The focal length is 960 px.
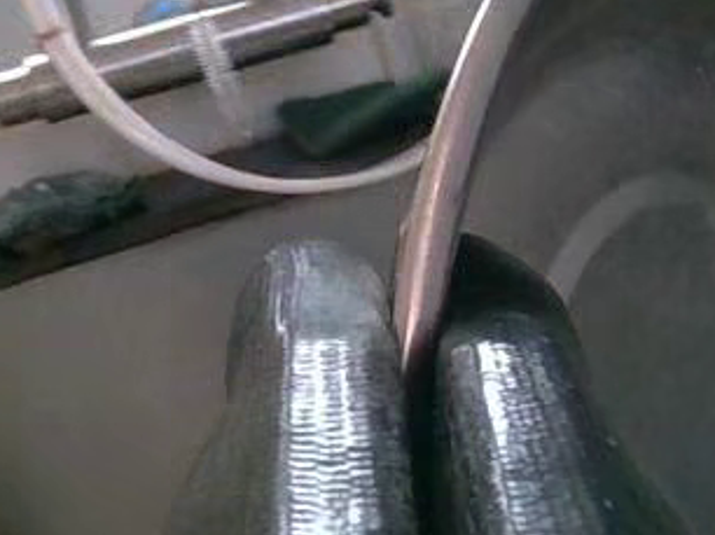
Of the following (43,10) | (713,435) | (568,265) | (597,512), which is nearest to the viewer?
(597,512)

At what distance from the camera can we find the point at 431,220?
0.081 m

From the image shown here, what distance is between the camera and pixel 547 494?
6.2cm

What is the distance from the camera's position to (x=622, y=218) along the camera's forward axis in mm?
158

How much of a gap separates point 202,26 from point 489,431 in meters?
0.333

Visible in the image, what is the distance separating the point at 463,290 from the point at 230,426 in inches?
1.02

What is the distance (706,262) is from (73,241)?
0.993 feet

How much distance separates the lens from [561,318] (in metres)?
0.079

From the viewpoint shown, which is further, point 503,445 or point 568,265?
point 568,265

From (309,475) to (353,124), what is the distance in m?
0.362

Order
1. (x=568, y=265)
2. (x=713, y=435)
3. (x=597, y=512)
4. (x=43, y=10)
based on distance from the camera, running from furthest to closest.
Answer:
(x=43, y=10)
(x=713, y=435)
(x=568, y=265)
(x=597, y=512)

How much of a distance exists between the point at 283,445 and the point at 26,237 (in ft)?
1.199

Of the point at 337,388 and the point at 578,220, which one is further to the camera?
the point at 578,220

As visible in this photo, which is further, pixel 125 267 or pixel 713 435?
pixel 125 267

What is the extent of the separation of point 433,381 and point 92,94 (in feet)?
1.084

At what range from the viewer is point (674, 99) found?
16.3 cm

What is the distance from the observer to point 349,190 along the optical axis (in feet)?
1.317

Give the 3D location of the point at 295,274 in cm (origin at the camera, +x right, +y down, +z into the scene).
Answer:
(-0.6, 0.1, 8.3)

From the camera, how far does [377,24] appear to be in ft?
1.416

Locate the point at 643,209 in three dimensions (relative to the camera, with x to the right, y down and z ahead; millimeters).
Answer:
(49, -10, 161)

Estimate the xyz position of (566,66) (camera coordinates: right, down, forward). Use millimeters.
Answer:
(33, -32, 146)

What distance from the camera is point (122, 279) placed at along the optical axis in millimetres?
410

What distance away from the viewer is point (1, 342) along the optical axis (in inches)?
16.00
